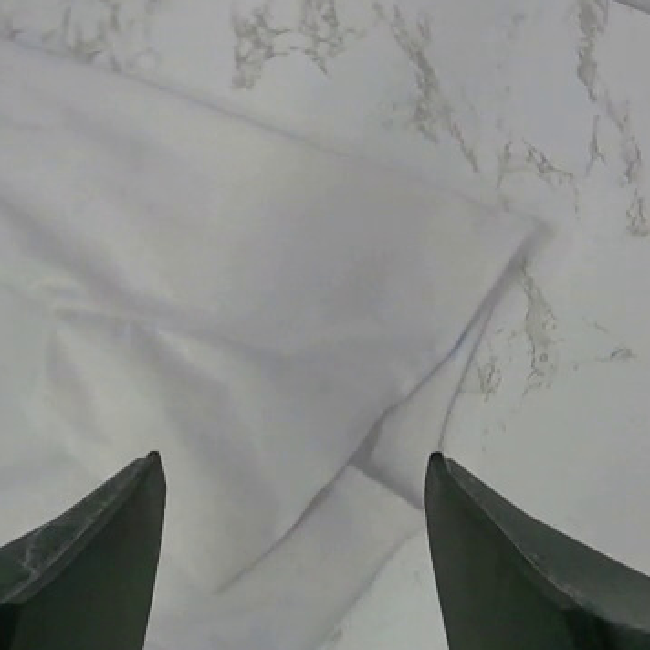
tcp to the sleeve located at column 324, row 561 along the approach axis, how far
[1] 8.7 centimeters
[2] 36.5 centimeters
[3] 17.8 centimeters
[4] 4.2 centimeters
1

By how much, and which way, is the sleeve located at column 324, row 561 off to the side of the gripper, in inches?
Right 0.6 inches

